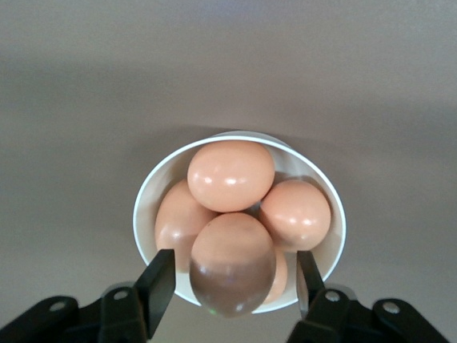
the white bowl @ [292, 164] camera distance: 7.7 in.
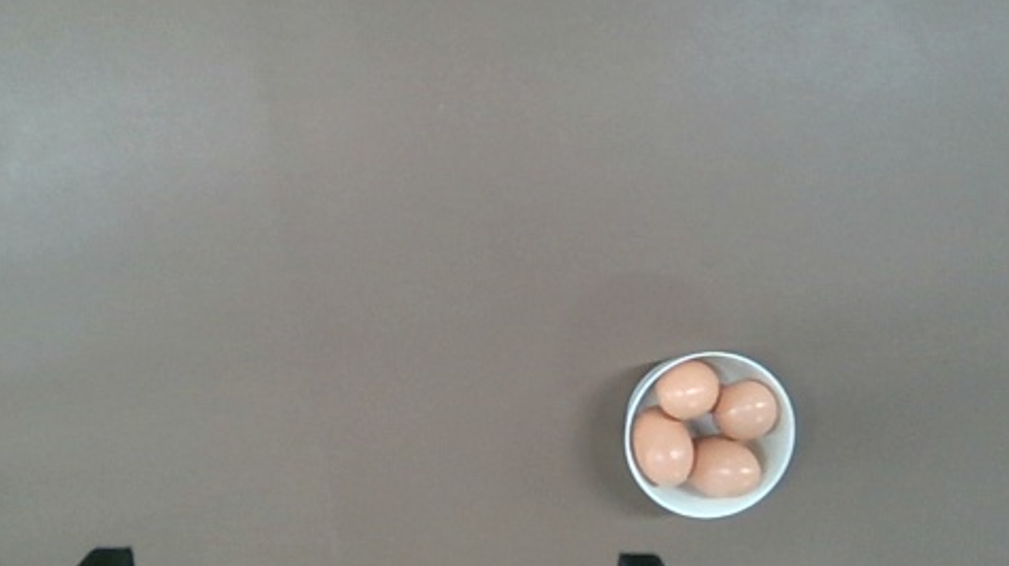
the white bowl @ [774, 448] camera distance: 22.5 in.
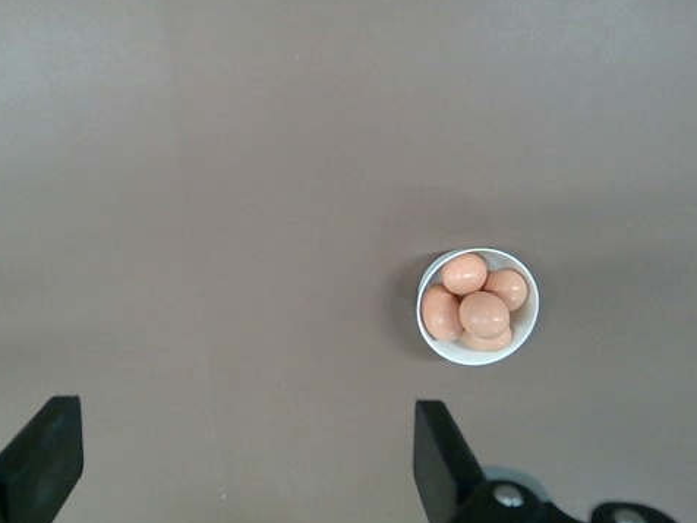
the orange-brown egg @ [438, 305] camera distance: 21.5 in.
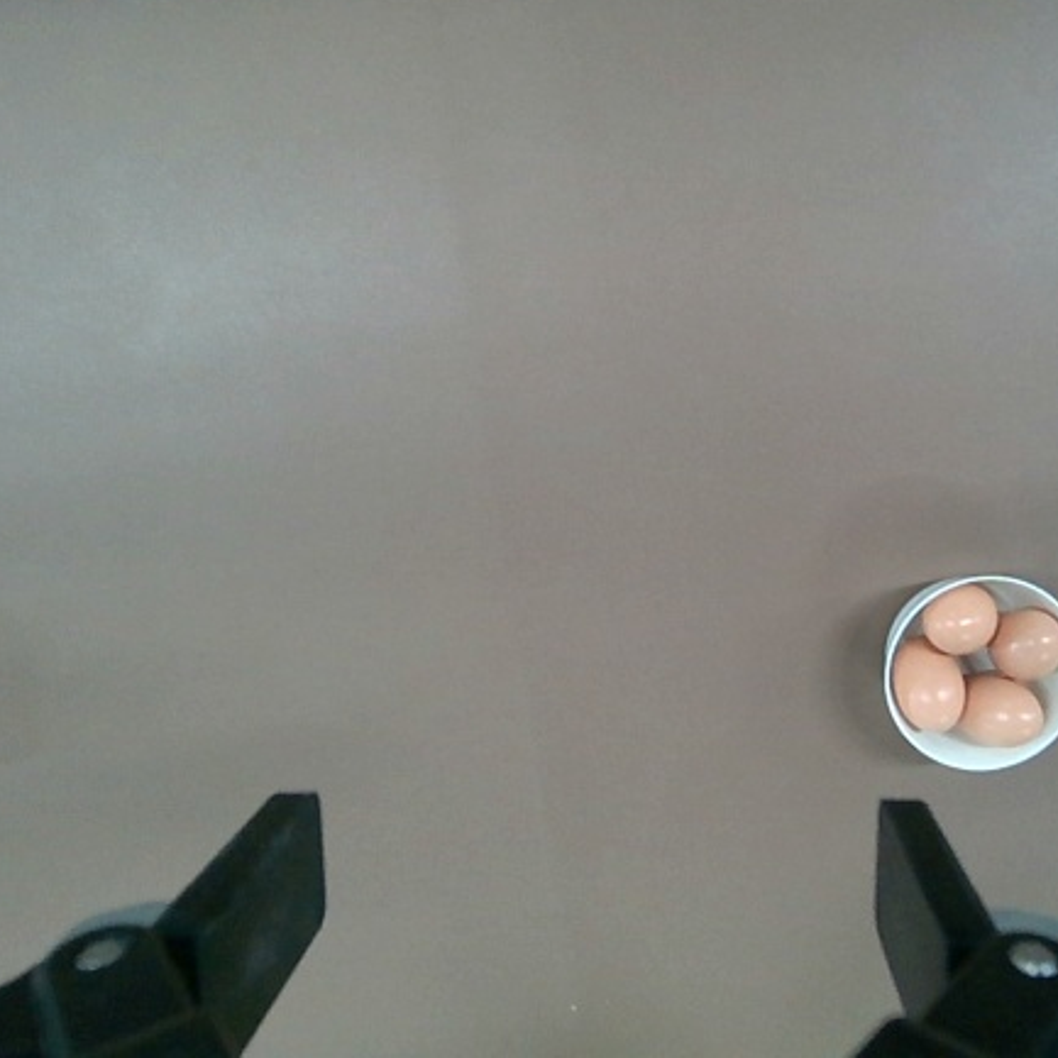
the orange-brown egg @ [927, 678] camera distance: 21.6 in.
